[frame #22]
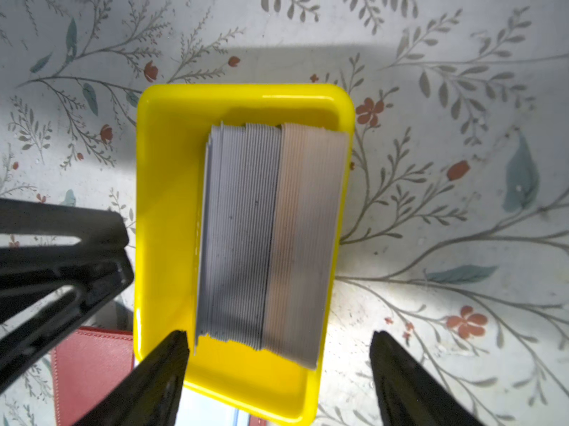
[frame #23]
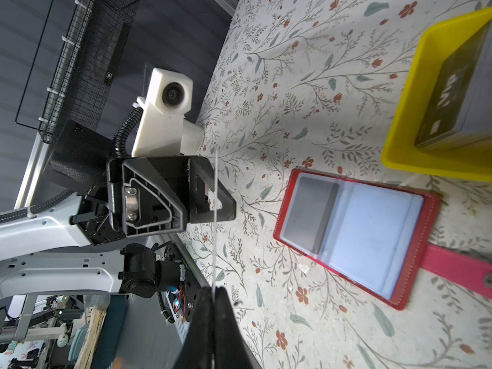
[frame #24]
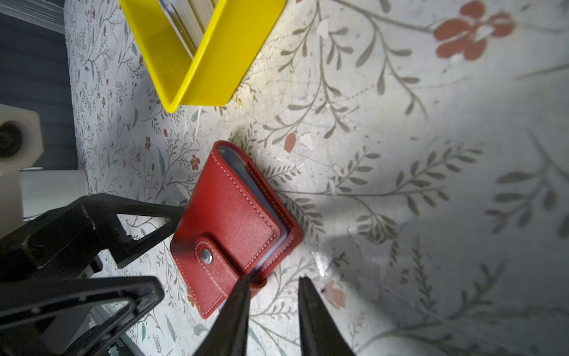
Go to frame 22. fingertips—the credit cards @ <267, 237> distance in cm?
4.2 centimeters from the fingertips.
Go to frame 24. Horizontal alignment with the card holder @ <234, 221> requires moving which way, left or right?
That's left.
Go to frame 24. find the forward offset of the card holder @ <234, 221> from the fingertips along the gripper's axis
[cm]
The card holder @ <234, 221>: 2.6 centimeters.
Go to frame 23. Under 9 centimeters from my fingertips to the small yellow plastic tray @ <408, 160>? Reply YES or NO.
NO
